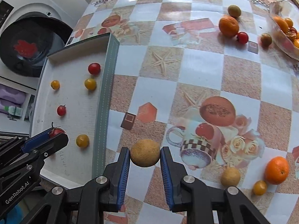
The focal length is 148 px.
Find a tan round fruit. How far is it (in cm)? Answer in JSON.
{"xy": [145, 153], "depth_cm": 11.4}
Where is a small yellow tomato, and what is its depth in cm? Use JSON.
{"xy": [259, 187], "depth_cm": 13.3}
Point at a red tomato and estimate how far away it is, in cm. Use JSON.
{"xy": [243, 37], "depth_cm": 17.3}
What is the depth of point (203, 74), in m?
0.204
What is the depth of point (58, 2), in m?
0.706
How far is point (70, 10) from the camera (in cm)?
87.1
